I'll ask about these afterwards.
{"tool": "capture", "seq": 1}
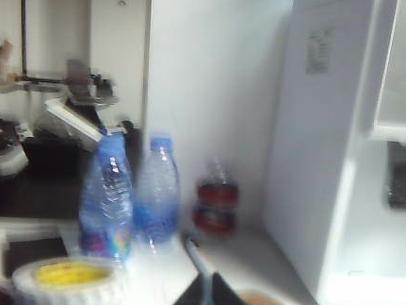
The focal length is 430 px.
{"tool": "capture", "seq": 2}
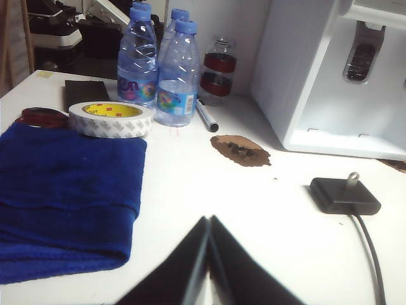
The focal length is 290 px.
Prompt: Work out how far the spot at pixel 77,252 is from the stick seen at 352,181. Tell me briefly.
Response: Just about 32.1 centimetres.

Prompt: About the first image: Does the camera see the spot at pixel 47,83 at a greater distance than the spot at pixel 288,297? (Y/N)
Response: Y

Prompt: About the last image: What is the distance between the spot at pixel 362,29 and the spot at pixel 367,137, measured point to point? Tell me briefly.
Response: About 21.1 centimetres, straight-line.

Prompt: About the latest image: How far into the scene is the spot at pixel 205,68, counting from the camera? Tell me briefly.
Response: Somewhere near 57.4 centimetres.

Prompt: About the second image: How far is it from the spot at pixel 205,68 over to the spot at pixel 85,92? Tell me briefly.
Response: Looks like 23.0 centimetres.

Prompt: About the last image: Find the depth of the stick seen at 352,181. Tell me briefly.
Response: Estimated at 36.7 centimetres.

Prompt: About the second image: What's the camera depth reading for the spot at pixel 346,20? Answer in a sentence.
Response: Its depth is about 38.9 centimetres.

